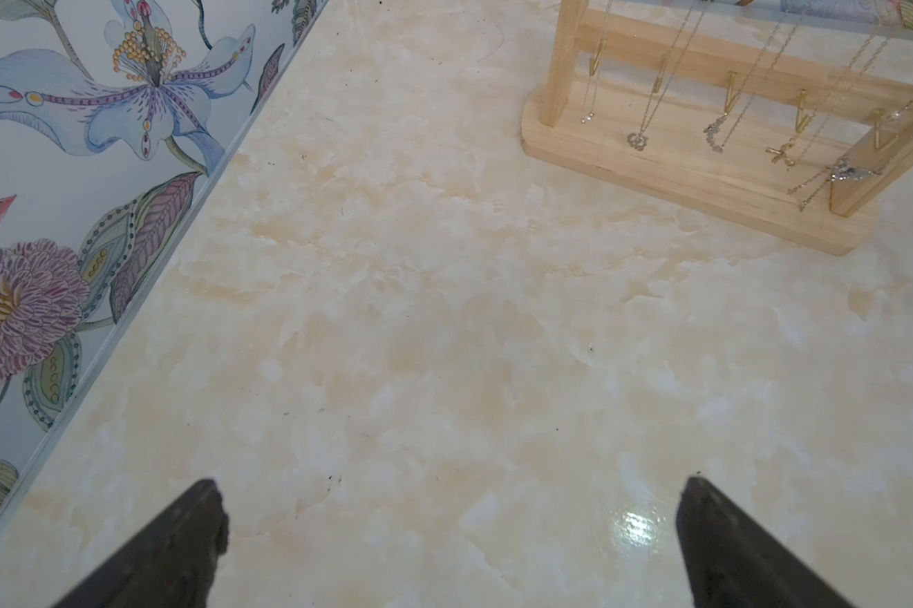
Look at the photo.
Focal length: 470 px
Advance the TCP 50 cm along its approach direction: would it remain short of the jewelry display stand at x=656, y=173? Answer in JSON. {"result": false}
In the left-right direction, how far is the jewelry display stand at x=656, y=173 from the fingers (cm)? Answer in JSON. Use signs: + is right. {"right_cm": 15.4}
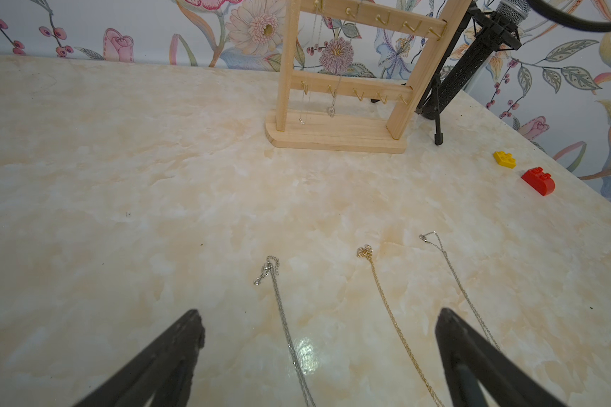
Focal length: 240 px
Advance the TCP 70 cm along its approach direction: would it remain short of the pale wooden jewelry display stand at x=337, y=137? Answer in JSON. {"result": false}
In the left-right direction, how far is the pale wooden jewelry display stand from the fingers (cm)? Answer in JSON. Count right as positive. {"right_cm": 2.7}
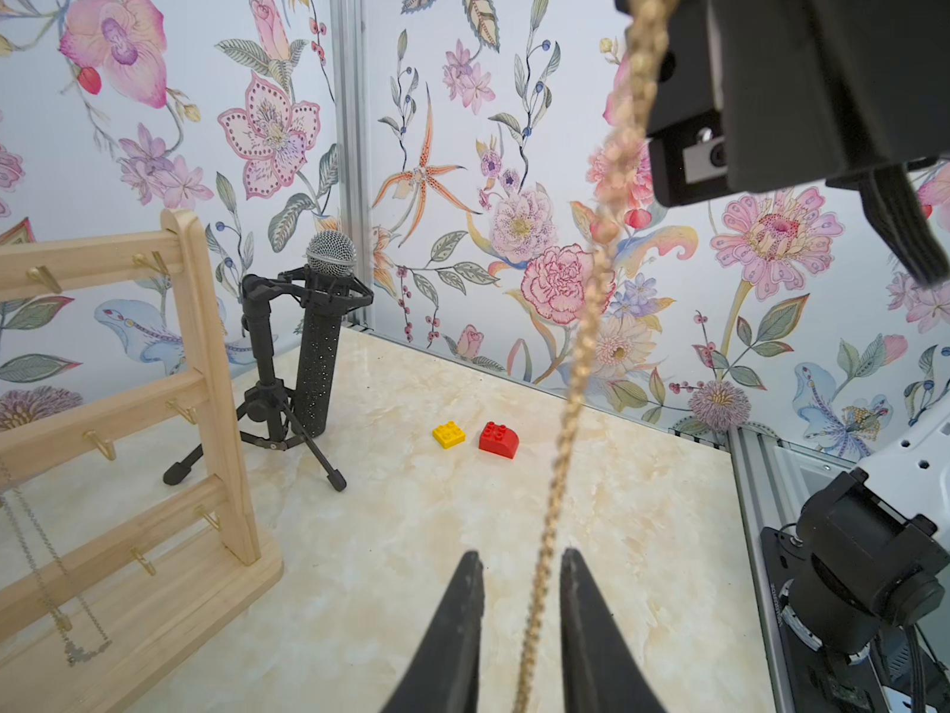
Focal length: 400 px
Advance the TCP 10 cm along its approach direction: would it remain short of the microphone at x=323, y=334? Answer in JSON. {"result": true}
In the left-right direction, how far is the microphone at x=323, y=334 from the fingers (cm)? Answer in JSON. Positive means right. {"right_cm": -22.8}
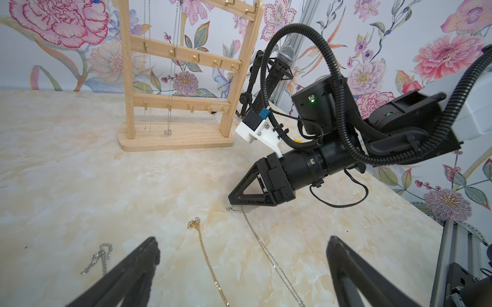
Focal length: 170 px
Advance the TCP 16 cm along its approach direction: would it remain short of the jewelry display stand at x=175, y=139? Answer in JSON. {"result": true}
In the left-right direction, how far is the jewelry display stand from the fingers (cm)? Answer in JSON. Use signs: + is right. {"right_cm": -14.9}
